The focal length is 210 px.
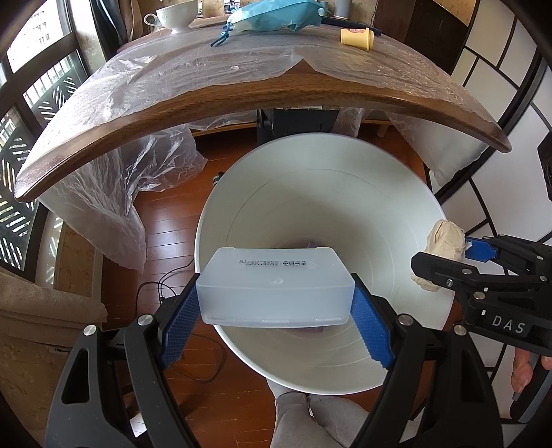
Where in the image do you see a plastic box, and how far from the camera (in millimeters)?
(276, 286), 97 millimeters

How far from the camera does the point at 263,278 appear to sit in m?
0.103

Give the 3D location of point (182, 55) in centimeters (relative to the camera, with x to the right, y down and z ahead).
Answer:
(-9.9, -18.3, 15.7)

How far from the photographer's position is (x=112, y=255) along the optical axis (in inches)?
12.61

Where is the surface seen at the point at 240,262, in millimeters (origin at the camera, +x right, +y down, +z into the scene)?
(-19, 21, 118)

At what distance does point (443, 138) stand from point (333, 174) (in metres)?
0.343

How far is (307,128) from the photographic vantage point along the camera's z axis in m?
0.224

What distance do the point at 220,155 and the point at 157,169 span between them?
66.3 cm

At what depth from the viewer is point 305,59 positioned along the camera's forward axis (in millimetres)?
142

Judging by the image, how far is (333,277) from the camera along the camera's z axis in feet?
0.340

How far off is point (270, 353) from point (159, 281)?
0.884 m

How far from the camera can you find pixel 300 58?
0.142 meters

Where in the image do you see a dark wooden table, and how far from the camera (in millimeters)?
(242,103), 118 millimeters

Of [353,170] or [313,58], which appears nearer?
[313,58]

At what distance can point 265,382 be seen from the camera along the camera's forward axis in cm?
70.3

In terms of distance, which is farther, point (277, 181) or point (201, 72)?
point (277, 181)

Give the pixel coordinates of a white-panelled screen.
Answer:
[497,76]

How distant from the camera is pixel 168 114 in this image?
0.109 metres

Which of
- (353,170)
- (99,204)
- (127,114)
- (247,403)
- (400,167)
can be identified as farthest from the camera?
(247,403)

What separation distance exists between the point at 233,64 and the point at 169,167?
47.8 cm
